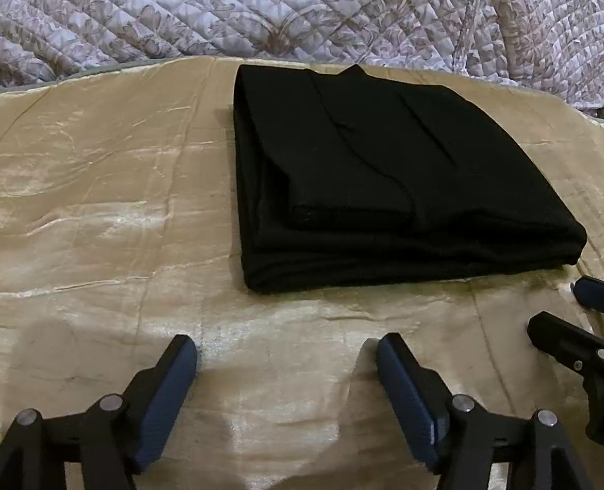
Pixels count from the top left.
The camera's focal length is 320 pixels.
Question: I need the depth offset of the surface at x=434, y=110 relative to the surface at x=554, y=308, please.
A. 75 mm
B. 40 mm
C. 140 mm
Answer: A. 75 mm

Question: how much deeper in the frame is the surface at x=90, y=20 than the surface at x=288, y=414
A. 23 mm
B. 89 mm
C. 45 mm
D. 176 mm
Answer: D. 176 mm

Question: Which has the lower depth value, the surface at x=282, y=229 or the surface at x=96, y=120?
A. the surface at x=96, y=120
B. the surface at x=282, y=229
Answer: B. the surface at x=282, y=229

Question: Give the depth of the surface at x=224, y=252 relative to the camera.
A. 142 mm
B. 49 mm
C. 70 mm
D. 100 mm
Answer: A. 142 mm

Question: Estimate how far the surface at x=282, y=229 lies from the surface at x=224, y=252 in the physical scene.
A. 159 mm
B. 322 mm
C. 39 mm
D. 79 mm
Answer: C. 39 mm

